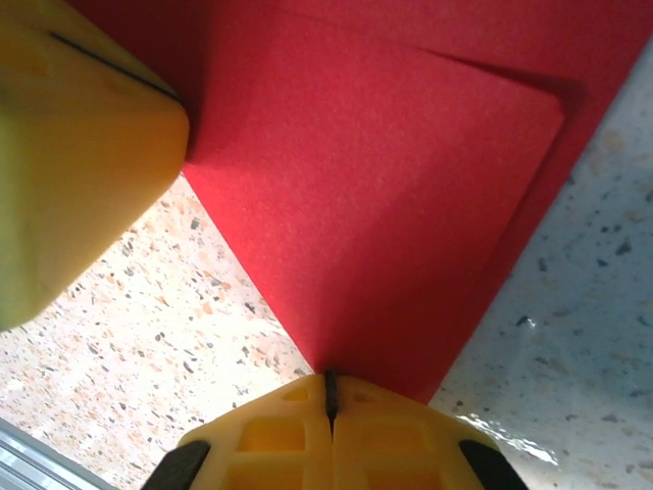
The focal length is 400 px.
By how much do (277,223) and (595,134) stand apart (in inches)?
2.06

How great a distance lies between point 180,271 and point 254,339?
24 mm

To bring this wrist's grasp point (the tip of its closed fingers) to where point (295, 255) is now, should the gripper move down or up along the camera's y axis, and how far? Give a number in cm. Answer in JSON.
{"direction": "up", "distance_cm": 3.3}

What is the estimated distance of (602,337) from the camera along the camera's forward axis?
0.212 feet

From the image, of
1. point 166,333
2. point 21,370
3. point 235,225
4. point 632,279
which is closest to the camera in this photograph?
point 632,279

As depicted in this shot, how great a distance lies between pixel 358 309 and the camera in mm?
79

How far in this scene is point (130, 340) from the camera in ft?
0.383

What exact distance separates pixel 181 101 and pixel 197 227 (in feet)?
0.086

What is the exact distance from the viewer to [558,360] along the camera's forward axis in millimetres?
70

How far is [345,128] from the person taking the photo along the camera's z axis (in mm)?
63

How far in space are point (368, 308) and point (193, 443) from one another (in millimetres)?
38

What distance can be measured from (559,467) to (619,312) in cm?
3.9

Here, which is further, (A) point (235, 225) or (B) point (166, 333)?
(B) point (166, 333)

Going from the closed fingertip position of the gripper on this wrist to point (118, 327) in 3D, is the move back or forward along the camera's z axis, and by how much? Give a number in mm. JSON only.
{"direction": "forward", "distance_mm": 23}

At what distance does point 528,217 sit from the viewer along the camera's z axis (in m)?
0.060

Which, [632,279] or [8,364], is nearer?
[632,279]

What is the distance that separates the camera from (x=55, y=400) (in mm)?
157

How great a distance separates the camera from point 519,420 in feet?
0.258

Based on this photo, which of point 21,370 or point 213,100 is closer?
point 213,100

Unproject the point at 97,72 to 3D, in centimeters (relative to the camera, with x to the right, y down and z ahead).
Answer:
(-3.2, -2.4, 5.5)

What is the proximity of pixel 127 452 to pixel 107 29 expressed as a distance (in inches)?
5.97

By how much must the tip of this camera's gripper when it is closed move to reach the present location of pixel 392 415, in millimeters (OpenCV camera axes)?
(10, -5, -22)

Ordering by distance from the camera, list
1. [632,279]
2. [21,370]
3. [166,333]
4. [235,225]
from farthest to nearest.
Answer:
[21,370] > [166,333] > [235,225] > [632,279]

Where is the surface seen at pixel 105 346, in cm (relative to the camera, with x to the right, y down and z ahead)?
(-6.9, 3.0, 12.4)

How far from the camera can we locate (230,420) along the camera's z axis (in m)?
0.069

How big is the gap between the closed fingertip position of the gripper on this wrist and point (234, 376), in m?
0.029

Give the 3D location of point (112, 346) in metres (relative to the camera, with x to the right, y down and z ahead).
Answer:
(-0.066, 0.030, 0.122)
